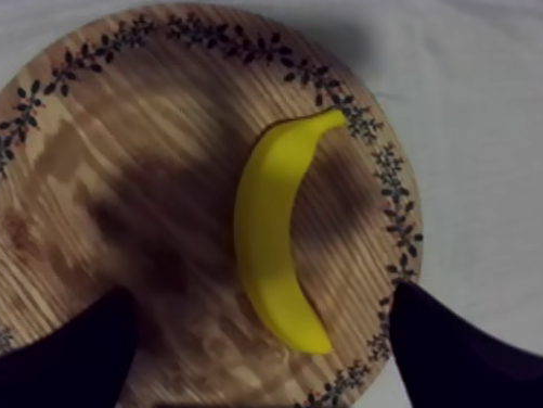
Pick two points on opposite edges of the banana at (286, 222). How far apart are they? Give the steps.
Real span: about 12.4 cm
Opposite edges: (279, 339), (293, 120)
Span in pixels = sqrt((293 - 279)^2 + (339 - 120)^2) = 219 px
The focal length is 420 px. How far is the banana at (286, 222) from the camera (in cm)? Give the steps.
Distance = focal length * real span / span in pixels = 420 * 12.4 / 219 = 23.8 cm
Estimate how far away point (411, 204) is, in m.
0.263
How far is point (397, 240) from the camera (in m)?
0.264
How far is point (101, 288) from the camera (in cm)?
23.5
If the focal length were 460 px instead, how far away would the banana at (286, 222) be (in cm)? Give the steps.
Distance = focal length * real span / span in pixels = 460 * 12.4 / 219 = 26.0 cm
